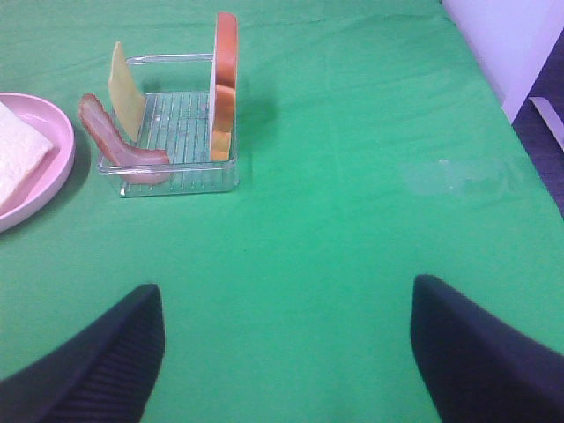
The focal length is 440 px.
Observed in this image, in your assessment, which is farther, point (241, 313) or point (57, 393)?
point (241, 313)

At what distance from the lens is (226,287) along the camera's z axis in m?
0.39

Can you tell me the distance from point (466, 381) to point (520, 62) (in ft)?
2.02

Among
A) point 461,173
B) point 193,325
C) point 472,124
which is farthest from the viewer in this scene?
point 472,124

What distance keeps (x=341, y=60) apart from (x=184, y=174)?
0.30m

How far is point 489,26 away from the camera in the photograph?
640mm

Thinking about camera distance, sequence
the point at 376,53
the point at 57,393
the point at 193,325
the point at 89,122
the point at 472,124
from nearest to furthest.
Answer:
the point at 57,393
the point at 193,325
the point at 89,122
the point at 472,124
the point at 376,53

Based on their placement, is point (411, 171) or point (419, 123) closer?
point (411, 171)

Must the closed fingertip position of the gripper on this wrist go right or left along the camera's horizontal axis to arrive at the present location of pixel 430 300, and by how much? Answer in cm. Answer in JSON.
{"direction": "right", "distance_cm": 3.5}

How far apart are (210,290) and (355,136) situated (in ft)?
0.83

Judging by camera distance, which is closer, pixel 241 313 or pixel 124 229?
pixel 241 313

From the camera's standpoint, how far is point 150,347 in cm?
10.8

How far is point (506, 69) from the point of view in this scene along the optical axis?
0.62 meters

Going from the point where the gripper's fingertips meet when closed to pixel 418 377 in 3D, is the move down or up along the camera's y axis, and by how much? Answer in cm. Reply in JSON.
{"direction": "down", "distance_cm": 11.0}

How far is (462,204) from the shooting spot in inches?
18.03

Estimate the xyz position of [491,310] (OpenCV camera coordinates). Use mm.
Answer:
(180, 98, 382)

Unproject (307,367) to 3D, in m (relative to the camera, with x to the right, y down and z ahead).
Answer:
(0.020, 0.136, 0.349)

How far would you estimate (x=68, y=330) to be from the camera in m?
0.37

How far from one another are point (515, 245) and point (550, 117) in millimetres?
1047

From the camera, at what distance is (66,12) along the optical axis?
2.280 feet

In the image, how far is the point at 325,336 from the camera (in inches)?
14.40

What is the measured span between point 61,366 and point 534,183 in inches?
19.94

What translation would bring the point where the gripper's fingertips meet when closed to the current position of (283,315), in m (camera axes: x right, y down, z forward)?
(0.001, 0.071, 0.256)

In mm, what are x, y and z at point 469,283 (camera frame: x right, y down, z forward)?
(168, 78, 399)

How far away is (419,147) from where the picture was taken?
1.676ft

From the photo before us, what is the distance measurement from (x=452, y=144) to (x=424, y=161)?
0.155 feet

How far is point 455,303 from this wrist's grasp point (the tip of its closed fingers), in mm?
44
